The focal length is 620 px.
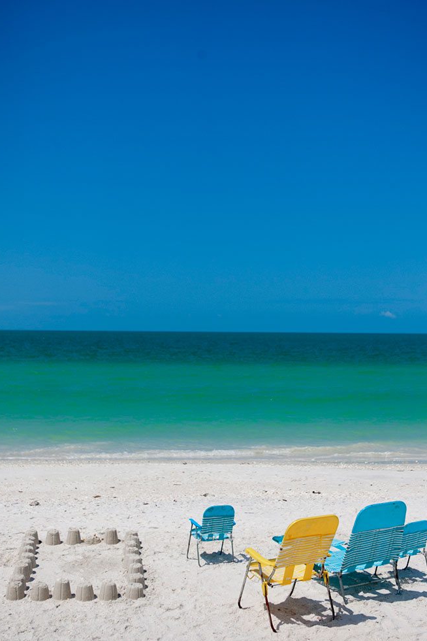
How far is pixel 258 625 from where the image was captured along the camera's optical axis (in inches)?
213

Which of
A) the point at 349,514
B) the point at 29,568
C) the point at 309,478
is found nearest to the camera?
the point at 29,568

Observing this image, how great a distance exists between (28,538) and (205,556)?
2115 mm

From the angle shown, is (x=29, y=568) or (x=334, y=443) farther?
(x=334, y=443)

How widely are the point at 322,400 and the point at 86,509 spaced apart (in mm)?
19500

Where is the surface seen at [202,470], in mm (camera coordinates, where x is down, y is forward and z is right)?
(3341, 13844, -253)

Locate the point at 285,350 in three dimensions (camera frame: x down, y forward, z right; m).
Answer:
(3.90, 79.21, 9.26)

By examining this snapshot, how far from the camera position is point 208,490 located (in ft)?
37.3

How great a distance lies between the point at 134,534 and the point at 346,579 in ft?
8.66

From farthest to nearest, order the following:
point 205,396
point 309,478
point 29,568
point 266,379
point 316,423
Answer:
point 266,379, point 205,396, point 316,423, point 309,478, point 29,568

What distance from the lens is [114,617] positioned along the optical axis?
5.55m

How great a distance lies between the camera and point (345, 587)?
6.28 meters

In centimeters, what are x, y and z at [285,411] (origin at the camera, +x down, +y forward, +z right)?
(358, 2411, 281)

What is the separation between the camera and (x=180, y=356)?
6433 centimetres

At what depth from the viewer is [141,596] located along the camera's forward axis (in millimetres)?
6008

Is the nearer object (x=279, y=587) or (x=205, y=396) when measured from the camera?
(x=279, y=587)

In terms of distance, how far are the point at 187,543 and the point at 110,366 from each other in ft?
140

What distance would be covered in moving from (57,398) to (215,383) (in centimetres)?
1044

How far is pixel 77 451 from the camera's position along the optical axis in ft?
53.8

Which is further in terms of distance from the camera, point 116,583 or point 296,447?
point 296,447

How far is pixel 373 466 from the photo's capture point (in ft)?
49.6

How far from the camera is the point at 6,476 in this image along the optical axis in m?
12.9

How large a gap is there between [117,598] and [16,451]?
11.3 metres
